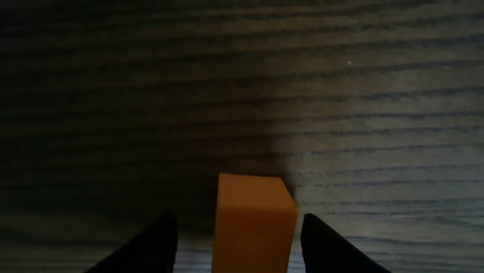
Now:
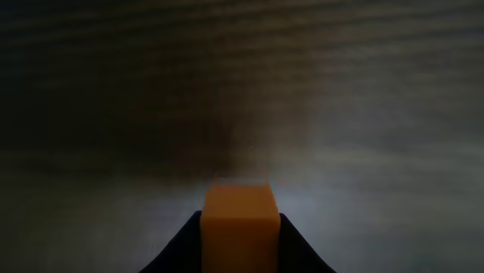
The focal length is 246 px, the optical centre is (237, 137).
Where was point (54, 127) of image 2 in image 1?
[13, 189]
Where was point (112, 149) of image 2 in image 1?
[93, 218]
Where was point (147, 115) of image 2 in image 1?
[141, 178]
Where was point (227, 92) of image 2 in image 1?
[250, 152]
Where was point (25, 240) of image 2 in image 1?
out of view
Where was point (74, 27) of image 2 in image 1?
[43, 59]
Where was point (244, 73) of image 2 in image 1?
[275, 129]
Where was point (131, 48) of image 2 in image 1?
[122, 91]
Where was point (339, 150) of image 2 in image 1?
[389, 226]
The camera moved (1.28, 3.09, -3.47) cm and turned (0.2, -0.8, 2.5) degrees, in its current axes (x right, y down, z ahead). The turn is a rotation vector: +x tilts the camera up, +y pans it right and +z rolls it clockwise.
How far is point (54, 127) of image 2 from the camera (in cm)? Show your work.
Same point in image 1: (13, 189)
Lens distortion: small
With the camera's turn undone = (13, 189) rotated by (-0.2, 0.8, -2.5) degrees = (21, 199)
Parallax in y = 199 − 127 = 72 px
Pixels from centre = 199 − 137 = 62 px
Depth = (focal length × move down − pixels from centre × move ahead) ÷ parallax = (246 × 3.09 − 62 × (-3.47)) ÷ 72 = (760.14 − (-215.14)) ÷ 72 = 975.28 ÷ 72 = 13.5 cm
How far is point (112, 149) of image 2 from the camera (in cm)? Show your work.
Same point in image 1: (93, 218)
Lens distortion: small
With the camera's turn undone = (93, 218) rotated by (-0.2, 0.8, -2.5) degrees = (101, 224)
Parallax in y = 224 − 149 = 75 px
Pixels from centre = 224 − 137 = 87 px
Depth = (focal length × move down − pixels from centre × move ahead) ÷ parallax = (246 × 3.09 − 87 × (-3.47)) ÷ 75 = (760.14 − (-301.89)) ÷ 75 = 1062.03 ÷ 75 = 14.2 cm
